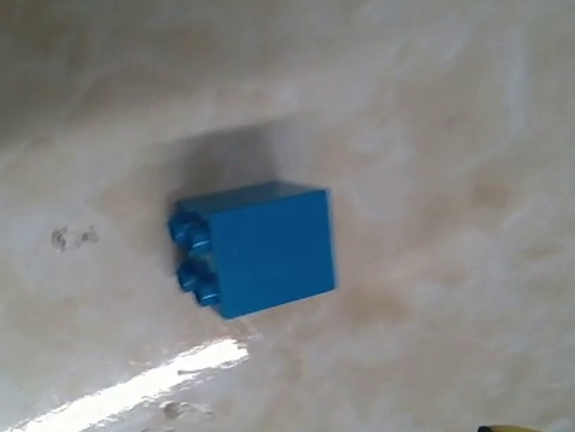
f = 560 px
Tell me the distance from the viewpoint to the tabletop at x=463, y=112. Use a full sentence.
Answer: The estimated depth of the tabletop at x=463, y=112 from the camera is 9.1 inches.
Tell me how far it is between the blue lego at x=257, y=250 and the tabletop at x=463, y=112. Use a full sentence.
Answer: A straight line from the blue lego at x=257, y=250 to the tabletop at x=463, y=112 would be 4.6 inches long.
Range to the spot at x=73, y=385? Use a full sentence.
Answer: In camera coordinates, the spot at x=73, y=385 has a depth of 6.7 inches.
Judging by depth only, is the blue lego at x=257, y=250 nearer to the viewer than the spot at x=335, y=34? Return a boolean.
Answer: True
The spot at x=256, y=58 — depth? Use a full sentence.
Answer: Along the camera's viewing axis, the spot at x=256, y=58 is 7.3 inches out.
